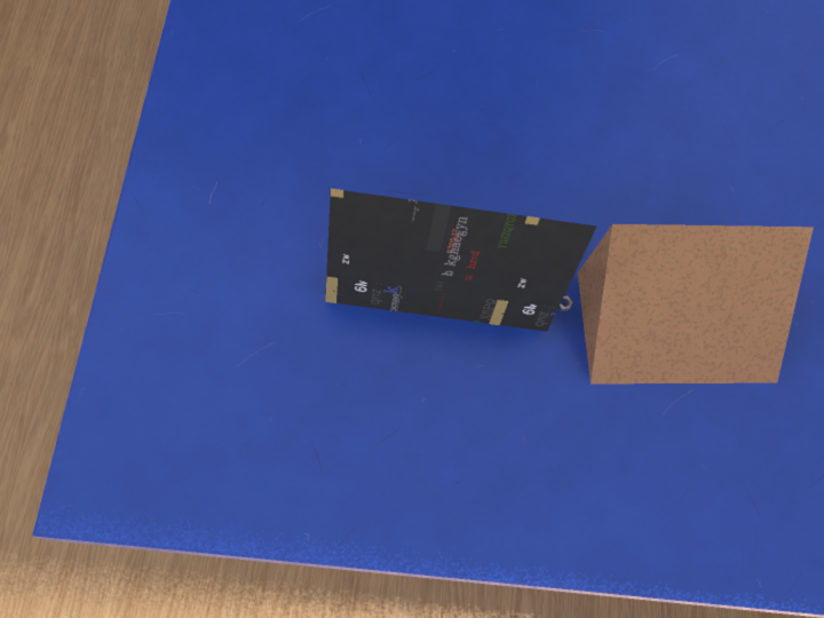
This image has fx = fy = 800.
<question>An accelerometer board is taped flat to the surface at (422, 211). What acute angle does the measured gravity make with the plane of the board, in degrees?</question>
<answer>13</answer>
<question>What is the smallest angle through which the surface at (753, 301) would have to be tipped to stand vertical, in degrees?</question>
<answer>47</answer>
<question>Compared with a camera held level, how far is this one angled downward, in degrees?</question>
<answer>68</answer>
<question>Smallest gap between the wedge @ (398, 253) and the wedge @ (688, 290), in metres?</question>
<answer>0.023</answer>
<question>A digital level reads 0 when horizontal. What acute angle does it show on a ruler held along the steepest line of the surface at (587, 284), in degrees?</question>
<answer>90</answer>
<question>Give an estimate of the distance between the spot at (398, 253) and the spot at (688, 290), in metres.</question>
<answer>0.196</answer>
